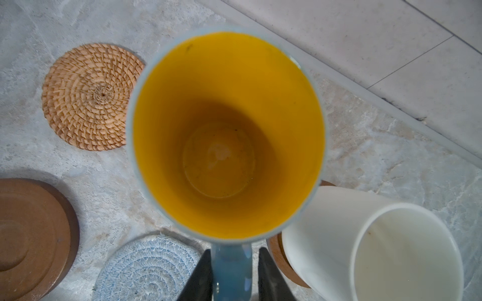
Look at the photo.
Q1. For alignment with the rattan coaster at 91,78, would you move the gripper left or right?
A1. Going by the photo, left.

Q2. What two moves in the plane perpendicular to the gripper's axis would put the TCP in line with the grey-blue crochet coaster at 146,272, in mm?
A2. Shift 82mm to the left and 77mm down.

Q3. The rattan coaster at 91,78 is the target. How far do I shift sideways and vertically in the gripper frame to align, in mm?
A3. Aligning the claw with the rattan coaster at 91,78 in the gripper's frame takes 143mm to the left and 81mm up.

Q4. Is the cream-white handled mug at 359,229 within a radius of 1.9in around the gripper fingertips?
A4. Nope

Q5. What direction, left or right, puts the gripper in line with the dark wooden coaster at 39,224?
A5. Hmm, left.

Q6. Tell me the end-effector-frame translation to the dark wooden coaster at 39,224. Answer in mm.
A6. Go 174mm to the left, 29mm down and 55mm forward.

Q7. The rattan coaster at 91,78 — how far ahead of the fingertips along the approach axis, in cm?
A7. That'd be 13.3cm.

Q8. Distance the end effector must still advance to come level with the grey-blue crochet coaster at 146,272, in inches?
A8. 1.7in or so.

